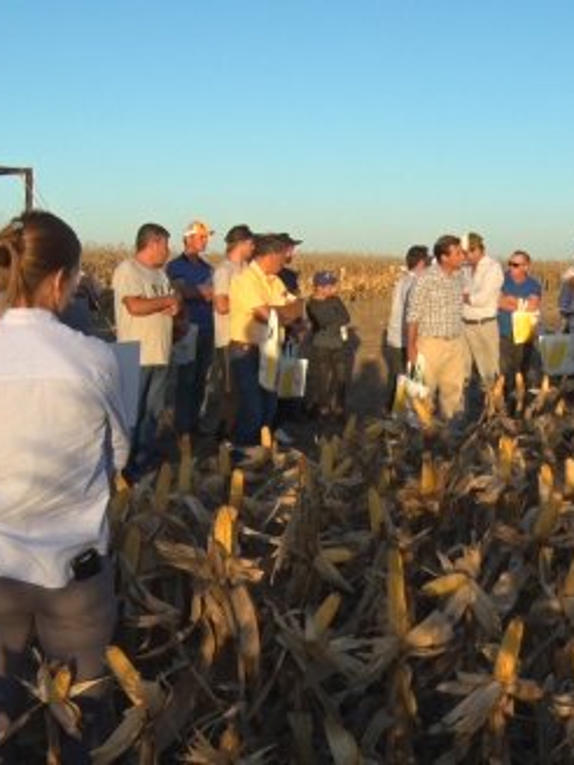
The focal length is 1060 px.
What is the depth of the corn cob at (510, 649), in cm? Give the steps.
Opposite edges: (516, 617), (506, 689)
Real size: about 18.6 cm
Apparent size = sqrt((516 - 506)^2 + (689 - 617)^2) = 73 px
Depth = focal length * real size / apparent size = 1060 * 18.6 / 73 = 270.1 cm
